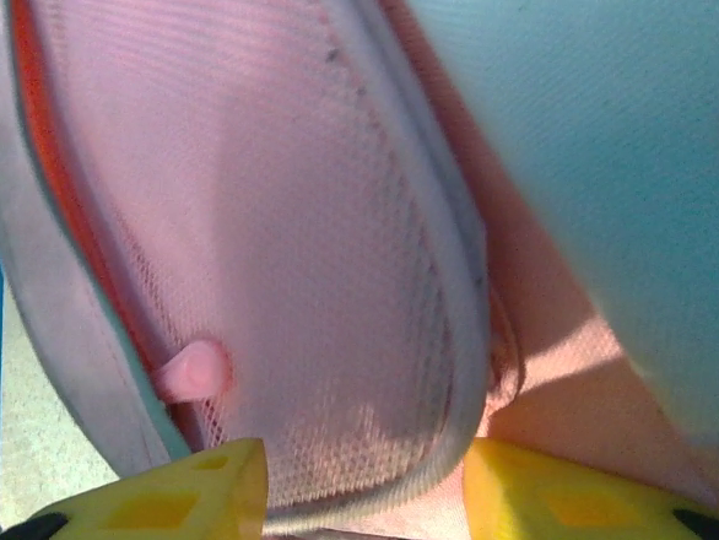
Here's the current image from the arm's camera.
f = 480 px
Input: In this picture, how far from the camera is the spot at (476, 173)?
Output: 2.8 inches
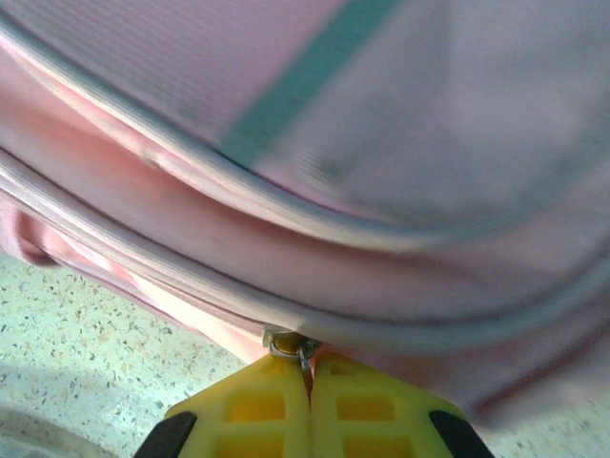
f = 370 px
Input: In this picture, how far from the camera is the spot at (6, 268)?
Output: 8.5 inches
